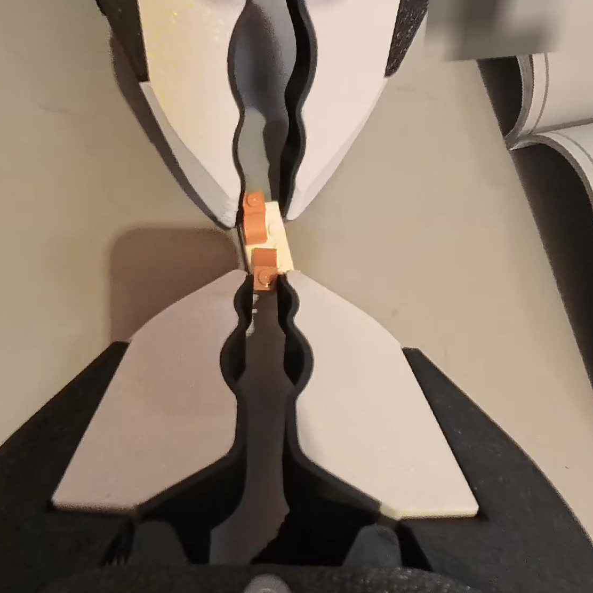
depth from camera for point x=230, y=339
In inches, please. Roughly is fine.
4
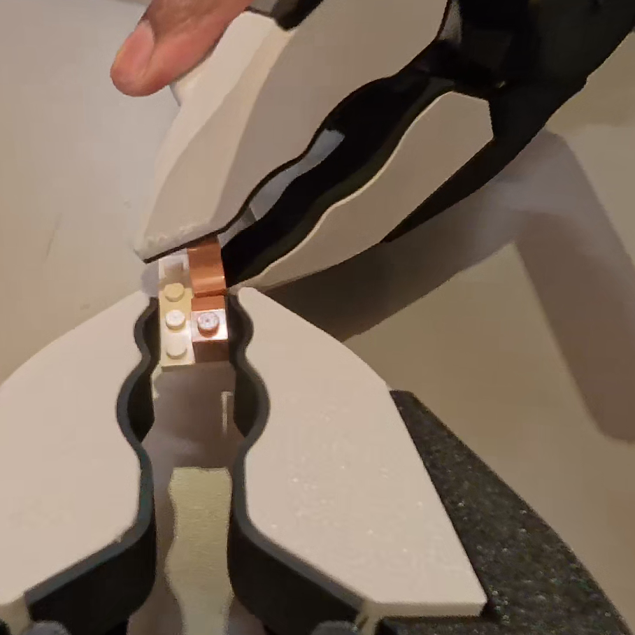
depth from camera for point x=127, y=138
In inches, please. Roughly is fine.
9
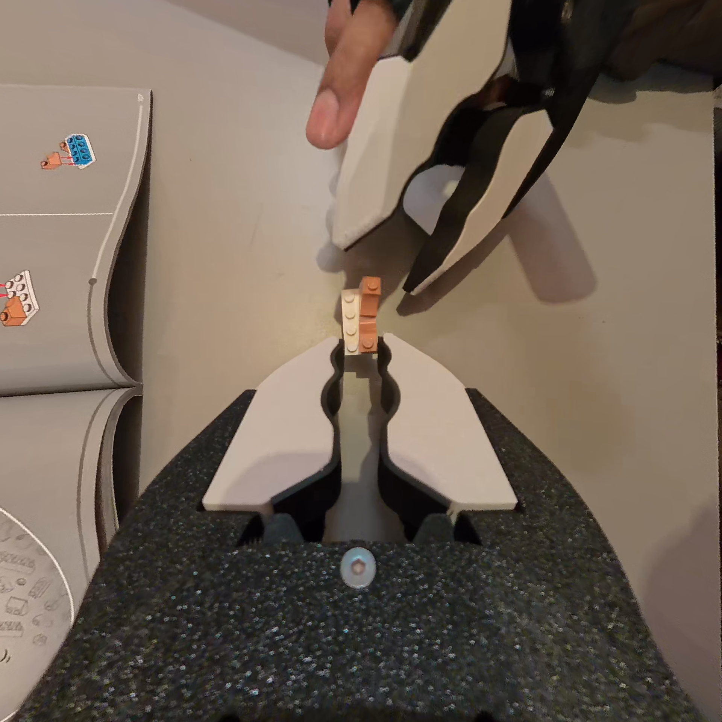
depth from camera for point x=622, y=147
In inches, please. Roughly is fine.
8
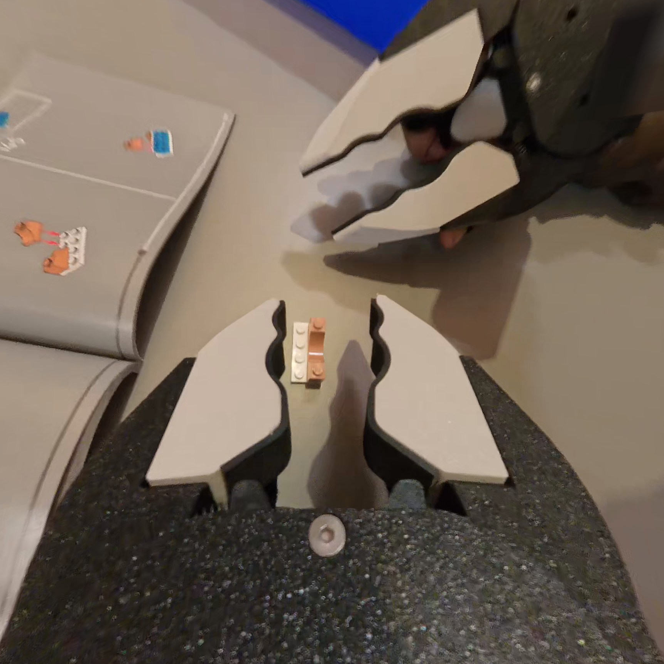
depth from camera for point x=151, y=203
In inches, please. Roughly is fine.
6
